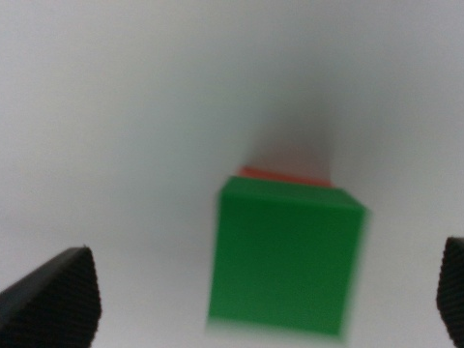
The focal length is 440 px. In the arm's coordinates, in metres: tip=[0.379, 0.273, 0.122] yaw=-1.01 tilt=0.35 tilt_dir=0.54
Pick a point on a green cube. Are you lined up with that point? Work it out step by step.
Green cube: at (289, 223)
Going straight down, the gripper lands at: (268, 270)
Error right in the picture ≈ 0.007 m
Error up in the picture ≈ 0.016 m
Picture right, in the arm's axes = (cos(yaw), sin(yaw)) = (cos(-1.01), sin(-1.01)) = (0.532, -0.847)
Picture up, in the arm's axes = (-sin(yaw), cos(yaw)) = (0.847, 0.532)
Move = error right × picture right + error up × picture up = 0.007 × (0.532, -0.847) + 0.016 × (0.847, 0.532) = (0.017, 0.003) m
Target = tip + move = (0.379, 0.273) + (0.017, 0.003) = (0.396, 0.276) m
Distance to move = √(0.017² + 0.003²) = 0.017 m
Lined up (within 0.02 m)? 0.017 < 0.02, so yes
